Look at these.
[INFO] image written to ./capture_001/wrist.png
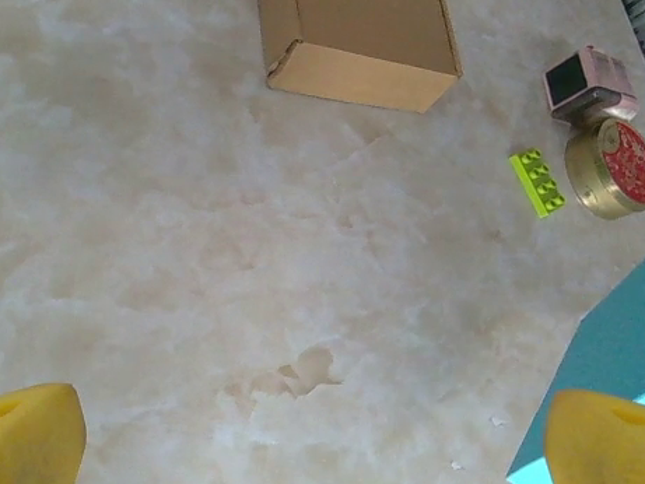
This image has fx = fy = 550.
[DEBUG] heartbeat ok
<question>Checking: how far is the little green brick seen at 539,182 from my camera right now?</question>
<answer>516 mm.</answer>
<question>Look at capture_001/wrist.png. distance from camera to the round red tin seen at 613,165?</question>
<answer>535 mm.</answer>
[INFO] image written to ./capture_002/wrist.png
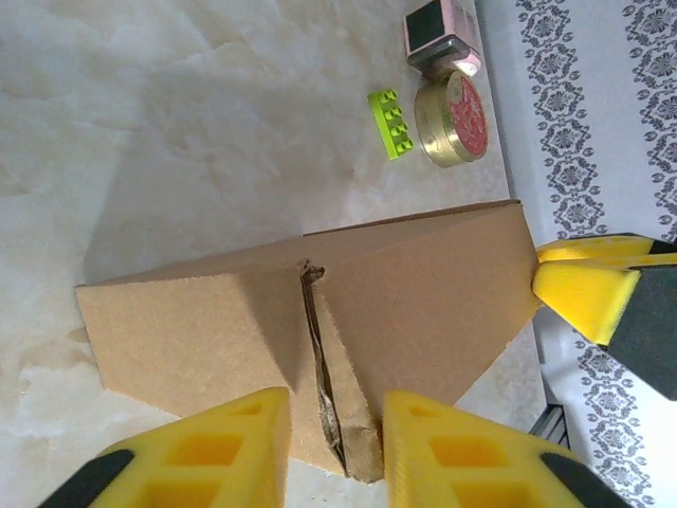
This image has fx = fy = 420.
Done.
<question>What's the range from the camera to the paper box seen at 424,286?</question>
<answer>122 mm.</answer>
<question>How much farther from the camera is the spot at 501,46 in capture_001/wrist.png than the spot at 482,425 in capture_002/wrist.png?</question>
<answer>497 mm.</answer>
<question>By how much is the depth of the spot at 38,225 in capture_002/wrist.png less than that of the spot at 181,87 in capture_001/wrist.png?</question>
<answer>183 mm.</answer>
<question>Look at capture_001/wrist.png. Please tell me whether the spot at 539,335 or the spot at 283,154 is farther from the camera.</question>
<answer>The spot at 539,335.</answer>
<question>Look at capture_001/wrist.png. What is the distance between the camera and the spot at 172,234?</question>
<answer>334 mm.</answer>
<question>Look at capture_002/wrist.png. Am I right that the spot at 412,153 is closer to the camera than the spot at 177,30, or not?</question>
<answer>No.</answer>
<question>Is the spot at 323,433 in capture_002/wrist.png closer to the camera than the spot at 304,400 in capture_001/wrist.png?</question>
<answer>Yes.</answer>
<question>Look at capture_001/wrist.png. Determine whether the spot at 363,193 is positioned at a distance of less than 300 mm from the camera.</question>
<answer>No.</answer>
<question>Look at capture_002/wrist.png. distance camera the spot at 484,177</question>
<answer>568 mm.</answer>
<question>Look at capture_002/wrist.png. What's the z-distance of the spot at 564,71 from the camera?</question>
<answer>635 mm.</answer>
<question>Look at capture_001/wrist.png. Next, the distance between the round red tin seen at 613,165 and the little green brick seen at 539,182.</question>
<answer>84 mm.</answer>
